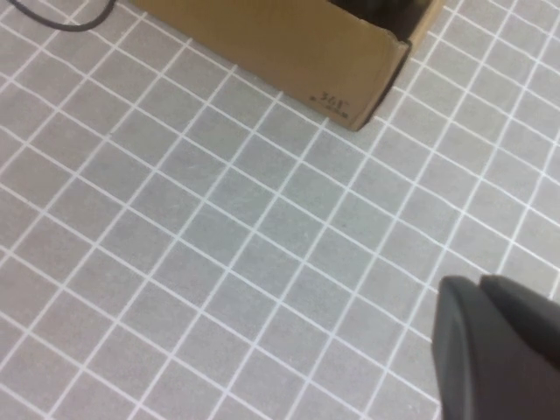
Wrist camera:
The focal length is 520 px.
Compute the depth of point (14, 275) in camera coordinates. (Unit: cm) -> 39.3 centimeters
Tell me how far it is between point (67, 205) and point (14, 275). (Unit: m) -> 0.065 meters
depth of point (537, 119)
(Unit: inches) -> 20.0 inches
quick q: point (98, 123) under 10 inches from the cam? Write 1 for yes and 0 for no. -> 0
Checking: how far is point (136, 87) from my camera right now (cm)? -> 46.0 centimeters
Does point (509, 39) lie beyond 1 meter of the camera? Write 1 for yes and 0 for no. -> 0
